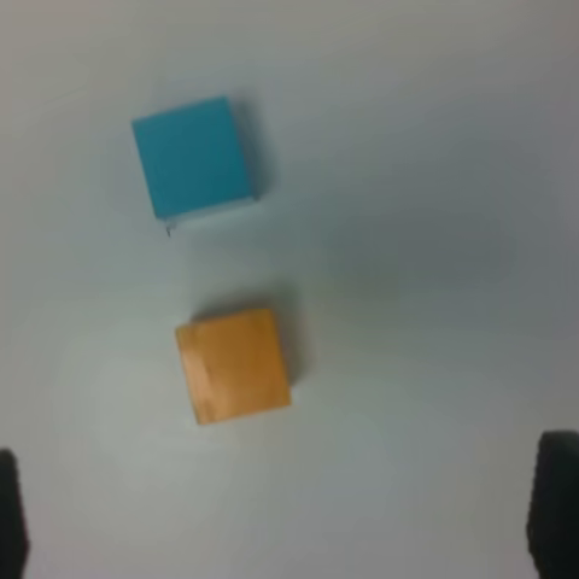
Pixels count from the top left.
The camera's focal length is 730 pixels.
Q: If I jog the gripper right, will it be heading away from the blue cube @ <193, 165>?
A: yes
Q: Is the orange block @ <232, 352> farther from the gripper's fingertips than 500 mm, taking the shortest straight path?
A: no
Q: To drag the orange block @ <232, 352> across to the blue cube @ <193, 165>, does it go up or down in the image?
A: up
